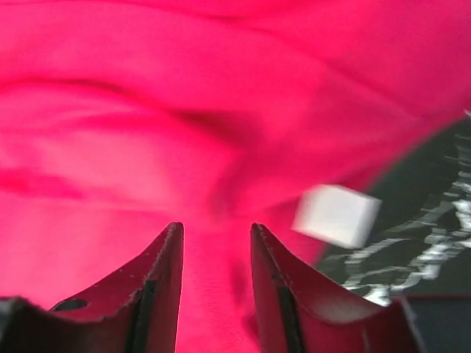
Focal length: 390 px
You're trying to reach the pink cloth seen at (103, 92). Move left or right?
Easy: left.
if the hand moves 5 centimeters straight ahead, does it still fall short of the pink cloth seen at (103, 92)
Yes
